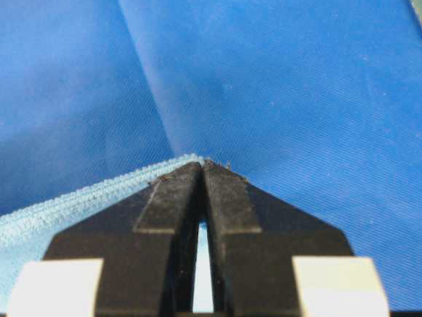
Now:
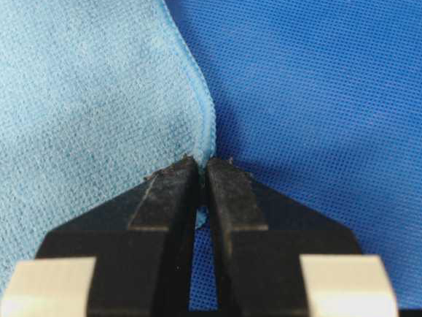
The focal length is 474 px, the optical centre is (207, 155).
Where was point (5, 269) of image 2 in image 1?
out of view
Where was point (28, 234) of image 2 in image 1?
out of view
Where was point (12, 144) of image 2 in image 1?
out of view
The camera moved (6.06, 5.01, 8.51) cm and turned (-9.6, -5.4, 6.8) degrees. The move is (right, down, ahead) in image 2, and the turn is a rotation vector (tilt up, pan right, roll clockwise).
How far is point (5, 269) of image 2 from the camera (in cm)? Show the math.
Match in image 1: out of view, so can't triangulate
Depth ≈ 16.0 cm
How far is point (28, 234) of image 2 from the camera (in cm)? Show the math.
Match in image 1: out of view, so can't triangulate
Depth ≈ 16.2 cm
